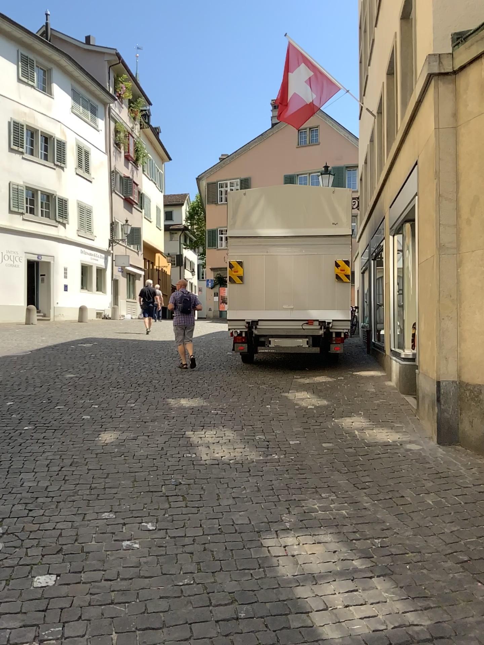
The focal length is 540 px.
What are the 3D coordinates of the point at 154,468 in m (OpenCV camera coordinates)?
(-0.74, 1.22, 4.43)

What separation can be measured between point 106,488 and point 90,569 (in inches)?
44.9

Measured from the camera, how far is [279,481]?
13.7 ft

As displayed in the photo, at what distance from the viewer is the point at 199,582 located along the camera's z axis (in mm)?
2768

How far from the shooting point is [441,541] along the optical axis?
323 cm

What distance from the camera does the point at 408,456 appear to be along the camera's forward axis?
470cm

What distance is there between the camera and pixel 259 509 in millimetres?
3680

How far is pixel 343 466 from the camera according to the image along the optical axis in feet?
14.8

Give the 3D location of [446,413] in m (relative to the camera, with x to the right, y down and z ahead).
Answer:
(1.86, 0.85, 4.91)

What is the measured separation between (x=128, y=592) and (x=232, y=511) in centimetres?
108

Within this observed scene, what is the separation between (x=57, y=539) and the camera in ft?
10.5

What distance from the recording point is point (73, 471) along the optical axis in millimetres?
4340

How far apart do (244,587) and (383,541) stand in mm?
977

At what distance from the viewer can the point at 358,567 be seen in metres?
2.95

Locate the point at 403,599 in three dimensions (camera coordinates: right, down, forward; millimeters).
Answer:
(792, 1380, 2654)
